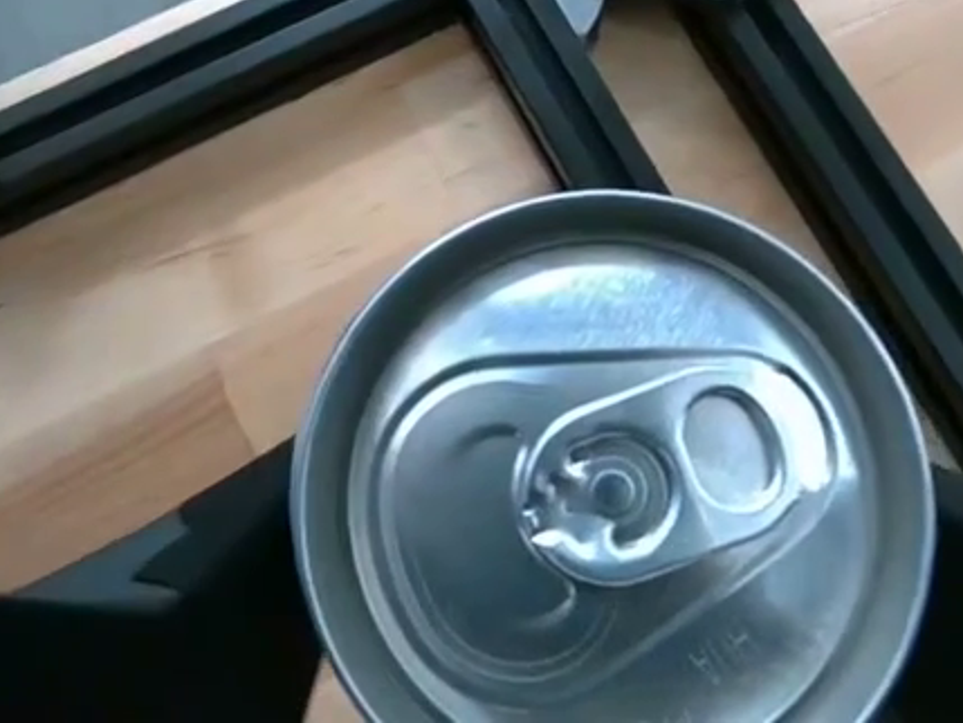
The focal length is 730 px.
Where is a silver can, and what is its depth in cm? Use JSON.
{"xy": [613, 477], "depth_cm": 7.2}
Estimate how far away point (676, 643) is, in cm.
7.0
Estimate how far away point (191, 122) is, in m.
0.19
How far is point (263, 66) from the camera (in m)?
0.18
